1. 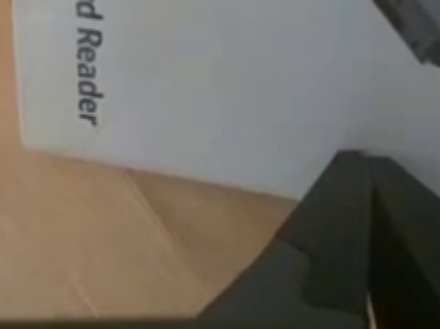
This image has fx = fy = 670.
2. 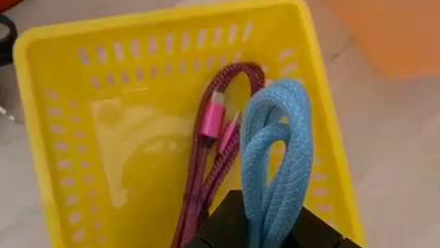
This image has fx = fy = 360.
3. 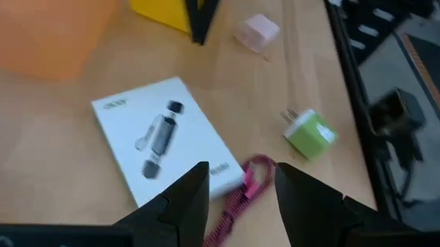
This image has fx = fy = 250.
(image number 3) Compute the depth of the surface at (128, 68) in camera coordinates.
approximately 0.263 meters
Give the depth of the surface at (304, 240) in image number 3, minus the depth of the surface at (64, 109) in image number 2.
-0.069 meters
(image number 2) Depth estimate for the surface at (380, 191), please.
approximately 0.205 meters
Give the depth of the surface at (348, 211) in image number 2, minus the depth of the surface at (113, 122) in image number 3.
-0.061 meters
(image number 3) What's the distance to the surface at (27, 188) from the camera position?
approximately 0.171 meters
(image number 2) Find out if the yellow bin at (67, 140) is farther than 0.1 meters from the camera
yes
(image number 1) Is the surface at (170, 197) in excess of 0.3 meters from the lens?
no
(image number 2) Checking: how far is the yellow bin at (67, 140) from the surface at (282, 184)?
approximately 0.097 meters
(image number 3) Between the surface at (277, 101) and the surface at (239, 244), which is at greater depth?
the surface at (277, 101)
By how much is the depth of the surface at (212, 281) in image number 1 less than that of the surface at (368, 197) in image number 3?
0.147 meters
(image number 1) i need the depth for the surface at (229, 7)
approximately 0.101 meters
